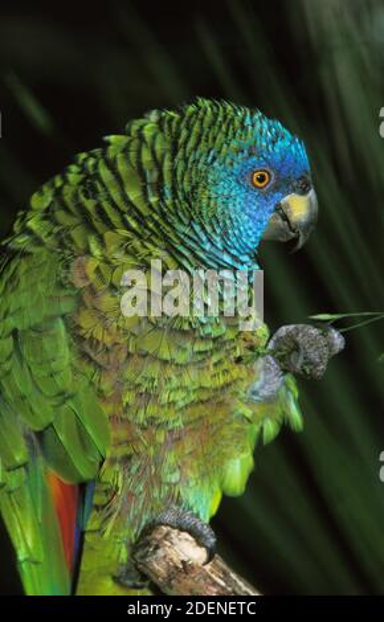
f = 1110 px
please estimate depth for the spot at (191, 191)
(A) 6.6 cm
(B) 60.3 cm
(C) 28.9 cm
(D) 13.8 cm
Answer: B
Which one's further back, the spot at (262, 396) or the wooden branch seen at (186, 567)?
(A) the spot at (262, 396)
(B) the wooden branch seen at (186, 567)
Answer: A
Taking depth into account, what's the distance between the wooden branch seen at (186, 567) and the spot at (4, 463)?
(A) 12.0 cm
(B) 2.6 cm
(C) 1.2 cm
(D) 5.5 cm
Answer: A
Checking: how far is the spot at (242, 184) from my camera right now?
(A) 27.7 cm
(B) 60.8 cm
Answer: B
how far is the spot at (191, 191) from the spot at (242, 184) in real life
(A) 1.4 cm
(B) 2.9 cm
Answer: B
